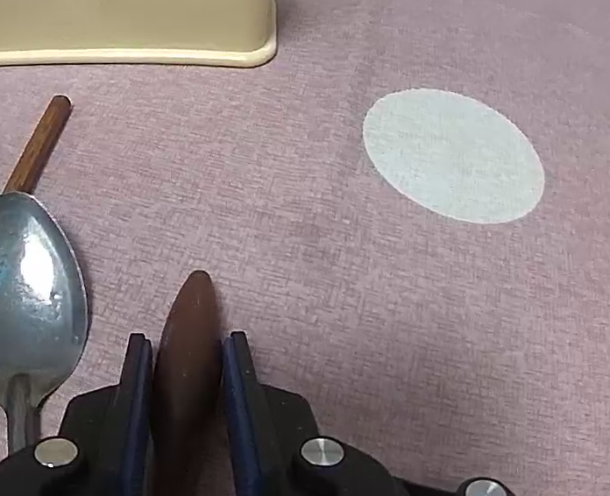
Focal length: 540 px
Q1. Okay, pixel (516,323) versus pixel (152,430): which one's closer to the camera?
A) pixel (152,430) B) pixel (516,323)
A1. A

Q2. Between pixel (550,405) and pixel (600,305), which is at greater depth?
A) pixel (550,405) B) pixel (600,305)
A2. B

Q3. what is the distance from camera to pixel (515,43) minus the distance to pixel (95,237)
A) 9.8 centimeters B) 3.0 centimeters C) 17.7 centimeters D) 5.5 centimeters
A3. A

